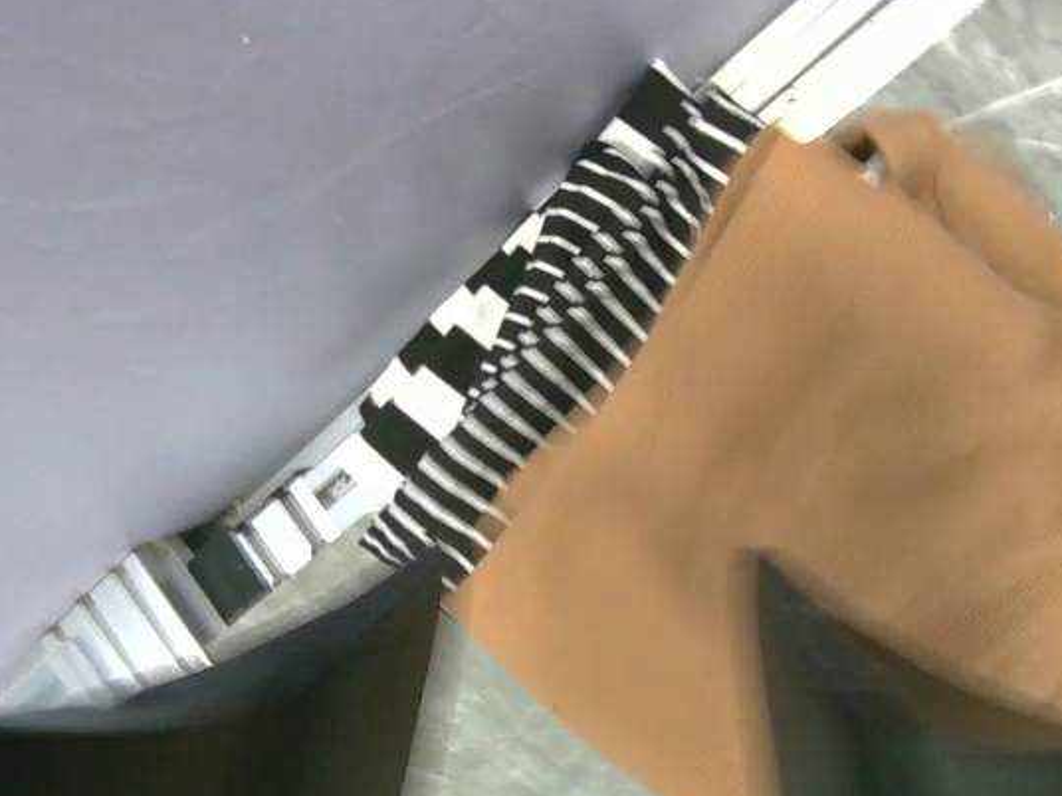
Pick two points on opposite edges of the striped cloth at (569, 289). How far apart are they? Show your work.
True size ~ 18.2 cm
Opposite edges: (370, 549), (720, 93)
Apparent size = sqrt((720 - 370)**2 + (549 - 93)**2) = 575 px
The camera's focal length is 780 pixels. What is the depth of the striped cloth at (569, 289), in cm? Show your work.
Depth = focal length * true size / apparent size = 780 * 18.2 / 575 = 24.7 cm
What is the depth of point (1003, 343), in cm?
19.3
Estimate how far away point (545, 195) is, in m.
0.290
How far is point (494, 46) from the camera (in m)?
0.199
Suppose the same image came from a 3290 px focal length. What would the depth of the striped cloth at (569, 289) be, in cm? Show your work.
Depth = focal length * true size / apparent size = 3290 * 18.2 / 575 = 104.1 cm
